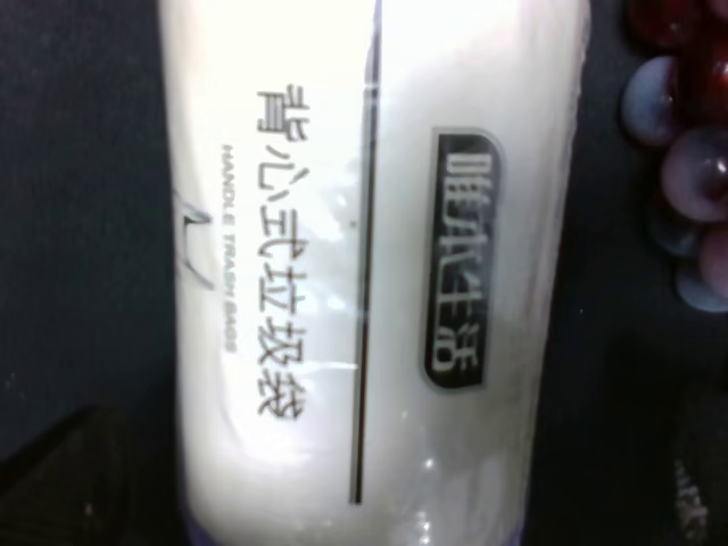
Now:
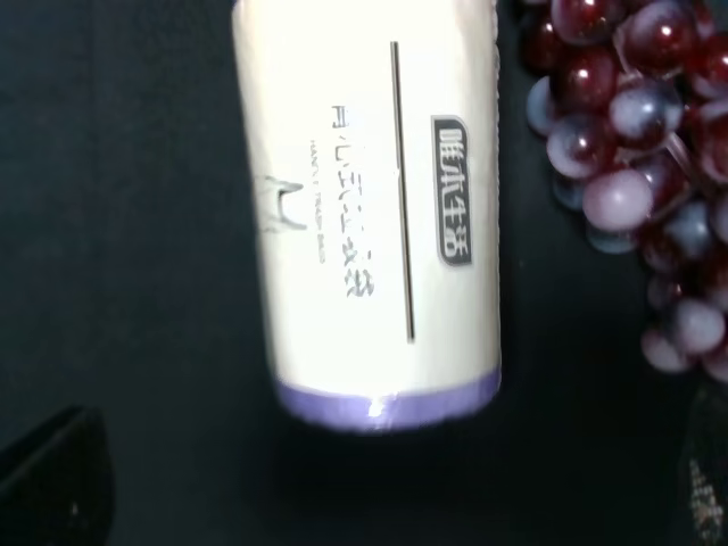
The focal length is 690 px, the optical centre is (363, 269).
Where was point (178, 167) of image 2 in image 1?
[105, 143]
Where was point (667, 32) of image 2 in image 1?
out of view
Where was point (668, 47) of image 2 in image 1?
out of view
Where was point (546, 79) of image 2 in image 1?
[668, 60]
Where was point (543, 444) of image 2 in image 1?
[573, 535]
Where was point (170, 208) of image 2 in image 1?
[90, 203]
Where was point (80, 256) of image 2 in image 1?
out of view
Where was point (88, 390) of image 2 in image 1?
out of view
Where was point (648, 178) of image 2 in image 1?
out of view
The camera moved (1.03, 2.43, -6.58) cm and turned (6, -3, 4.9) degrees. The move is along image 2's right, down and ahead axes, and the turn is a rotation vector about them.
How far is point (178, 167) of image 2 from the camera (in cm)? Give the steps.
In image 1: (105, 143)
Lens distortion: small
Corrected for the turn = (105, 143) rotated by (-6, 3, -4.9) degrees = (142, 238)
Shift in y = 238 − 167 = 71 px
Pixels from centre = 238 − 269 = -31 px
Depth = (focal length × move down − pixels from centre × move ahead) ÷ shift = (690 × 2.43 − (-31) × (-6.58)) ÷ 71 = (1676.7 − 203.98) ÷ 71 = 1472.72 ÷ 71 = 20.7 cm
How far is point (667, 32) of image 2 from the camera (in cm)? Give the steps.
In image 1: out of view, so can't triangulate
Depth by eye ≈ 18.7 cm
